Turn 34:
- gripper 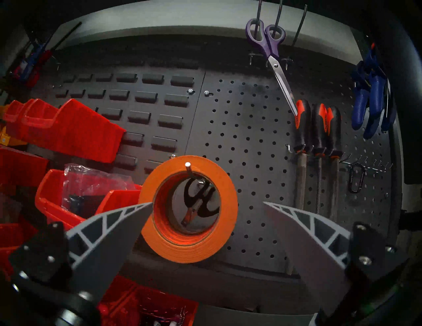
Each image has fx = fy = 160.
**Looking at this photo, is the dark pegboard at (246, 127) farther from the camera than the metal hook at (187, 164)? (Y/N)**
Y

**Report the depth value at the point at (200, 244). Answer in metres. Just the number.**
0.16

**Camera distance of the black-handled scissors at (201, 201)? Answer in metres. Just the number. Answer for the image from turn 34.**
0.24

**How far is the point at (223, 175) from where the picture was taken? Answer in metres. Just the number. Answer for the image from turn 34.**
0.17

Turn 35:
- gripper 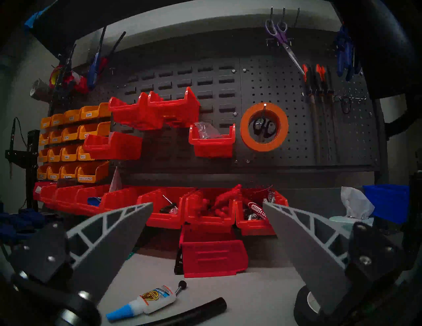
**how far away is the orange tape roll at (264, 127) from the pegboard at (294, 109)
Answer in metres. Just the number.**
0.13

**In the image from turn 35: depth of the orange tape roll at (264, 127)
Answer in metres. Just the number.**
0.44

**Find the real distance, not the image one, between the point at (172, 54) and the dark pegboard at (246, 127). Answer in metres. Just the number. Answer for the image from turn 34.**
0.26

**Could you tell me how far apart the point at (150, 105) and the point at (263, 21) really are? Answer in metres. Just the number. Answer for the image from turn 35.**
0.66

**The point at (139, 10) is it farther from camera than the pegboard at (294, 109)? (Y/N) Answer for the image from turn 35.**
Y

